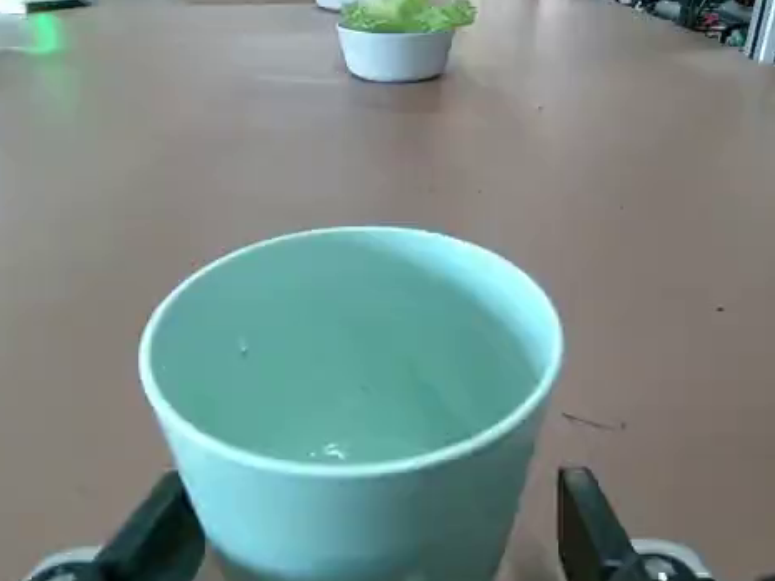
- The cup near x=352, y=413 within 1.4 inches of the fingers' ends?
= yes
